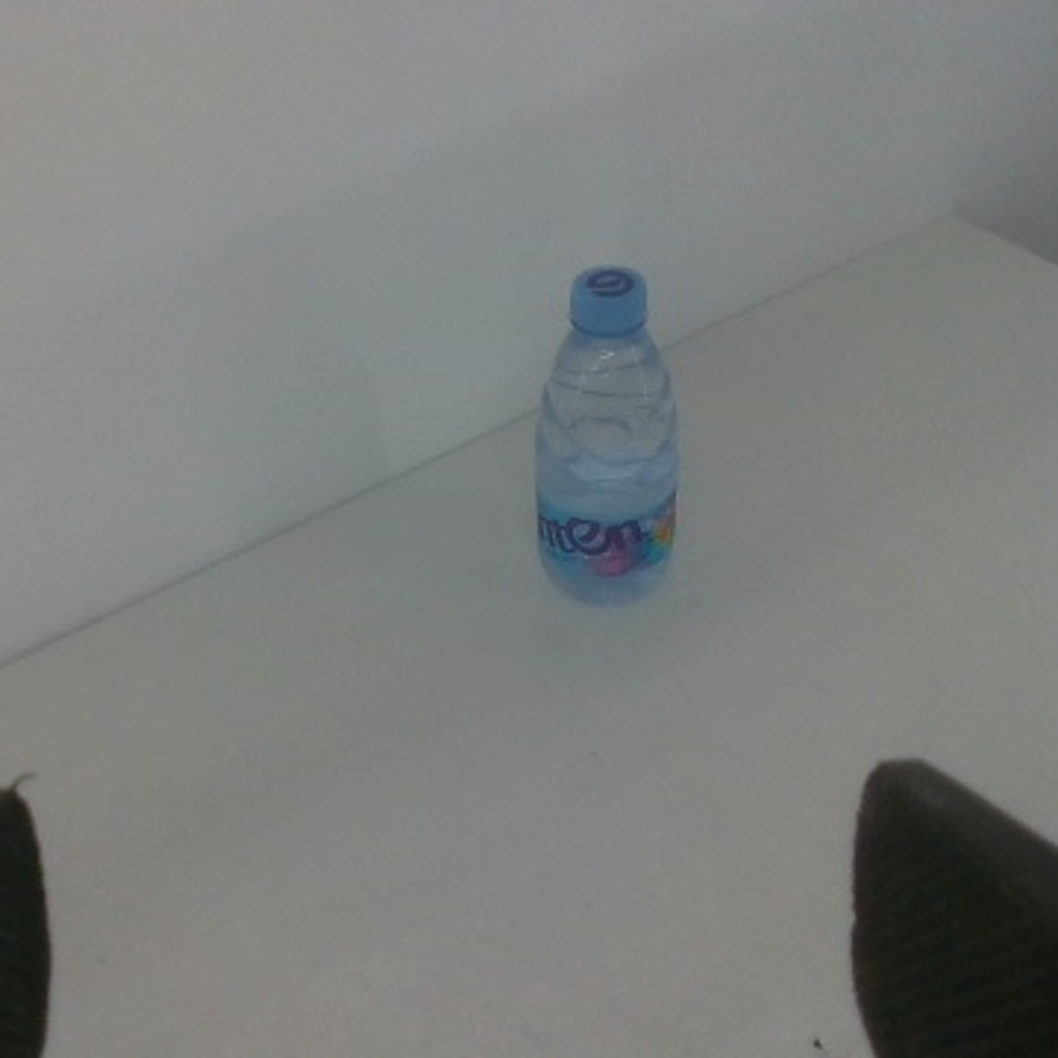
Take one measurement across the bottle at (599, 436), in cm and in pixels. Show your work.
Physical size ≈ 6.2 cm
Edges: (536, 436), (677, 436)
Size in the image = 677 - 536 = 141 px
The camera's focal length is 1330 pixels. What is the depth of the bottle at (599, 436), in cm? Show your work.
Depth = focal length · physical size / size in the image = 1330 · 6.2 / 141 = 58.5 cm
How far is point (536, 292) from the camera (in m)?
0.707
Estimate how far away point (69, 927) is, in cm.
53.9
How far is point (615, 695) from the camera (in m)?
0.598
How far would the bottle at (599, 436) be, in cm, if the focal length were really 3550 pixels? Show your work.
Depth = focal length · physical size / size in the image = 3550 · 6.2 / 141 = 156.1 cm
